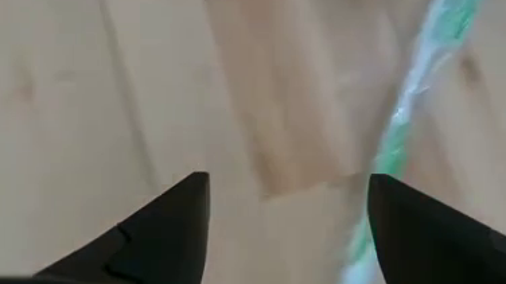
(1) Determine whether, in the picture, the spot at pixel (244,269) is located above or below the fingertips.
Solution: Below.
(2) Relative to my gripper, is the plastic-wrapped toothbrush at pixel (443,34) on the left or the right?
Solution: Right.
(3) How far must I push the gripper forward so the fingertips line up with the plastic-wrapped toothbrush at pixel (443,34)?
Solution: 9.1 centimeters.
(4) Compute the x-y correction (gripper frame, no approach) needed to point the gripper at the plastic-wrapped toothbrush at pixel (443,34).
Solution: Right: 7.3 centimeters, up: 2.3 centimeters.
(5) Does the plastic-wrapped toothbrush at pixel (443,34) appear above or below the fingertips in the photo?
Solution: Above.
